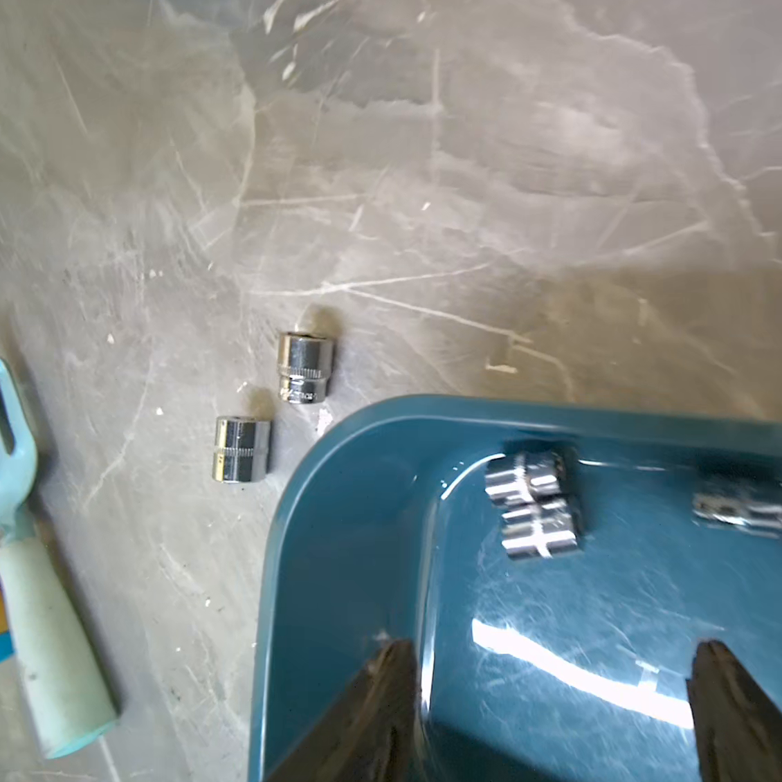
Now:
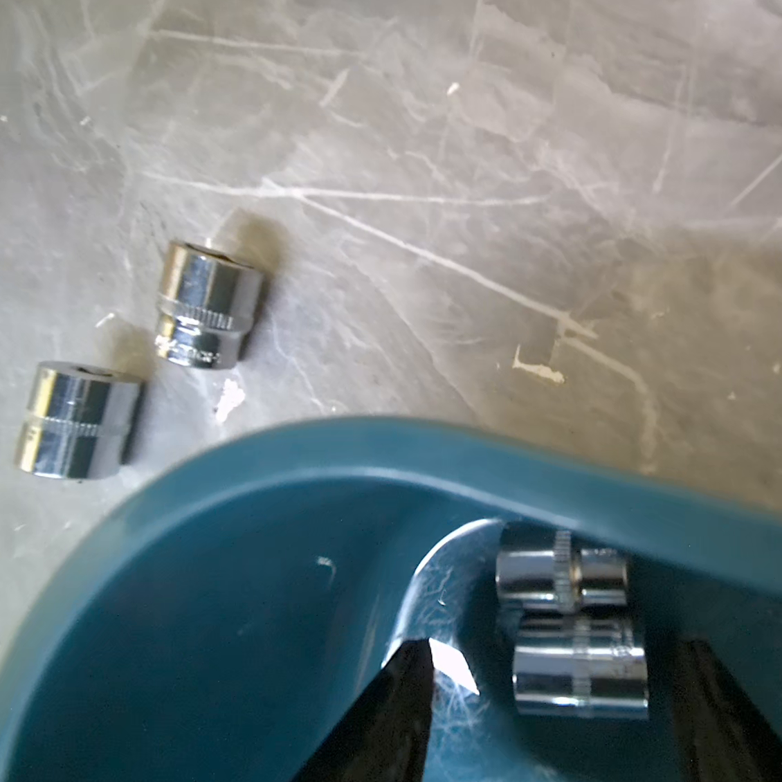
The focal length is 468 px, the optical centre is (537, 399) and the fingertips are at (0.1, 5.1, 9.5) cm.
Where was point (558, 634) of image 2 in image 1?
[525, 511]
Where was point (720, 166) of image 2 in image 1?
[587, 225]
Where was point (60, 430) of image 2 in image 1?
[234, 454]
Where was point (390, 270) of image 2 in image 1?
[406, 324]
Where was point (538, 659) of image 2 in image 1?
[516, 530]
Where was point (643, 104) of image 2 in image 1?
[538, 195]
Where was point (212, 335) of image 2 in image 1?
[310, 382]
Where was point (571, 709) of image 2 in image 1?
[539, 555]
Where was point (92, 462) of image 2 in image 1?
[252, 472]
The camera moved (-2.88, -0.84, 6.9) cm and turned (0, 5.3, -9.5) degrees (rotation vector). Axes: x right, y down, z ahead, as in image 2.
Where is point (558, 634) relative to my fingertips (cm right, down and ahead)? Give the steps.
Same point in image 1: (525, 511)
Lens distortion: small
Without the rotation = (525, 511) rotated by (0, -5.3, 9.5) degrees = (463, 505)
Disparity in y = 505 - 634 = -129 px
Pixels from centre = 505 - 399 = 106 px
Depth = (focal length × move down - pixels from centre × move ahead) / disparity = (468 × (-0.84) - 106 × 6.9) / (-129) = (-393.12 - 731.4) / (-129) = -1124.52 / (-129) = 8.7 cm
Right of the camera ≈ 0.4 cm
Down from the camera ≈ 4.1 cm
From the fingertips = (right, down, depth) - fingertips = (0.4, 4.1, 8.7) - (0.1, 5.1, 9.5) = (0.3, -1.0, -0.8) cm
Would the fingertips close on that exact spot? maybe
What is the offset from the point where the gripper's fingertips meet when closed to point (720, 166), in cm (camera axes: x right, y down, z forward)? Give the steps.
Same point in image 1: (587, 225)
Lens distortion: small
Without the rotation = (587, 225) rotated by (0, -5.3, 9.5) degrees = (571, 233)
Disparity in x = 571 - 720 = -149 px
Pixels from centre = 571 - 537 = 34 px
Depth = (focal length × move right - pixels from centre × move ahead) / disparity = (468 × (-2.88) - 34 × 6.9) / (-149) = (-1347.84 - 234.6) / (-149) = -1582.44 / (-149) = 10.6 cm
Right of the camera ≈ 4.1 cm
Down from the camera ≈ -4.9 cm
From the fingertips = (right, down, depth) - fingertips = (4.1, -4.9, 10.6) - (0.1, 5.1, 9.5) = (4.0, -10.0, 1.1) cm
Would the fingertips close on that exact spot? no
